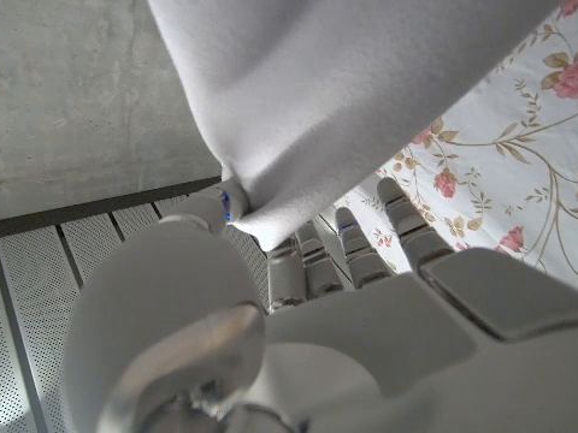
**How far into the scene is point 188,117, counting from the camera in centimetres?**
125.0 cm

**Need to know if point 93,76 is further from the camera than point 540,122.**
Yep

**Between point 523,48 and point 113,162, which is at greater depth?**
Point 113,162

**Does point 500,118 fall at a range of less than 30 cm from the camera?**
Nope

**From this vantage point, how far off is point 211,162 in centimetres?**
157.5 cm

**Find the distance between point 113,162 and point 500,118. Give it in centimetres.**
130.0 cm

